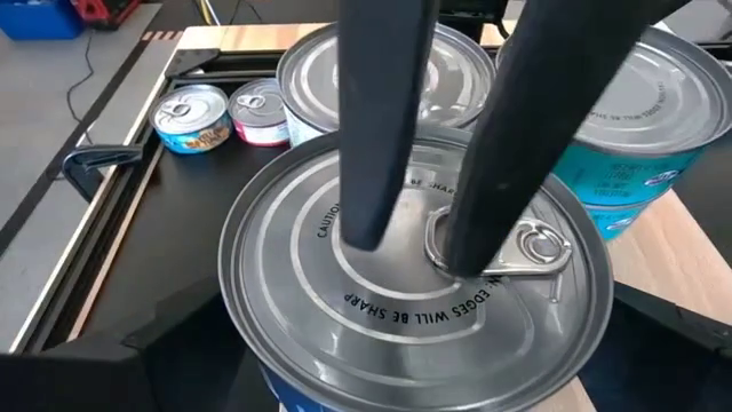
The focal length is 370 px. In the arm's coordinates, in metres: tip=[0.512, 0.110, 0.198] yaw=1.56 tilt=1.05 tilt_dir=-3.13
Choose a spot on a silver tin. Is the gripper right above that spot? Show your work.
Silver tin: pixel (418, 275)
Spot straight below the gripper: (403, 274)
Error right in the picture ≈ 0.001 m
Error up in the picture ≈ -0.015 m
Picture right, in the arm's axes = (cos(yaw), sin(yaw)) = (cos(1.56), sin(1.56)) = (0.011, 1.000)
Picture up, in the arm's axes = (-sin(yaw), cos(yaw)) = (-1.000, 0.011)
Move = error right × picture right + error up × picture up = 0.001 × (0.011, 1.000) + (-0.015) × (-1.000, 0.011) = (0.015, 0.001) m
New position = tip + move = (0.512, 0.110) + (0.015, 0.001) = (0.527, 0.111) m
Distance to move = √(0.015² + 0.001²) = 0.015 m
Lined up (within 0.02 m)? 0.015 < 0.02, so yes
